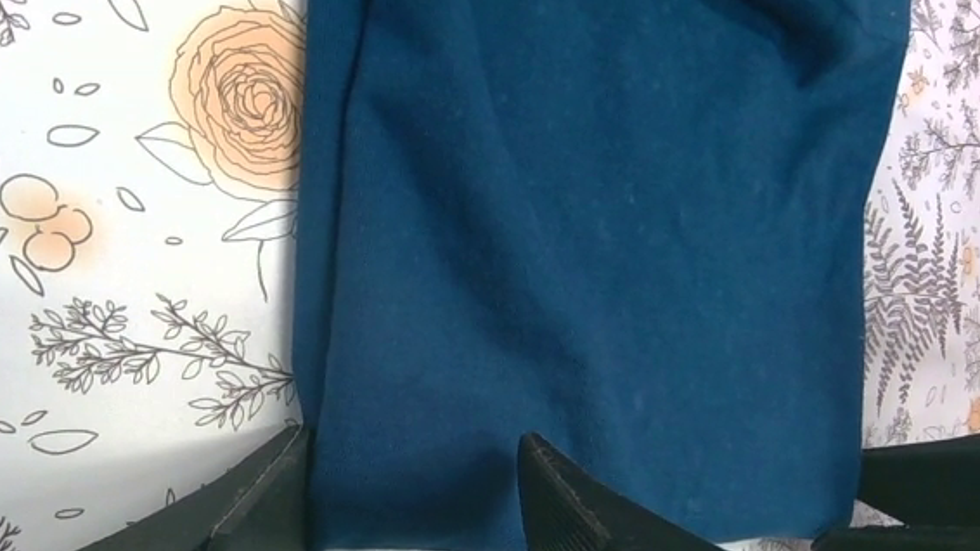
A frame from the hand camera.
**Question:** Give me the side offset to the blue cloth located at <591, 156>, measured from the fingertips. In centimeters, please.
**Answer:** right: 4.7 cm

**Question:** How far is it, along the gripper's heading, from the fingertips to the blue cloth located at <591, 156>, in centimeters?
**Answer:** 7.4 cm

